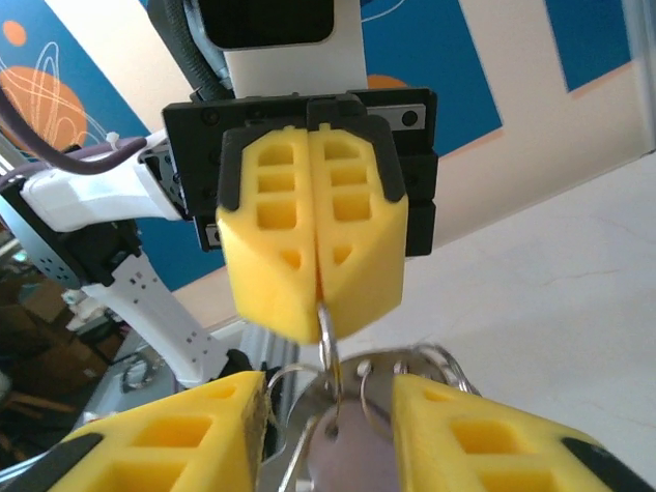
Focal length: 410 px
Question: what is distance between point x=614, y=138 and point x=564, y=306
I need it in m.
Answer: about 0.377 m

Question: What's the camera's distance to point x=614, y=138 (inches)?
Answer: about 27.7 in

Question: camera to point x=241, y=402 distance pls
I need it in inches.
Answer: about 2.9 in

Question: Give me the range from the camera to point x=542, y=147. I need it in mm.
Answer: about 713 mm

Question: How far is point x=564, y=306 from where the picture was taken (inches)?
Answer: about 20.5 in

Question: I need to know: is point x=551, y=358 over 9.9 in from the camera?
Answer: yes

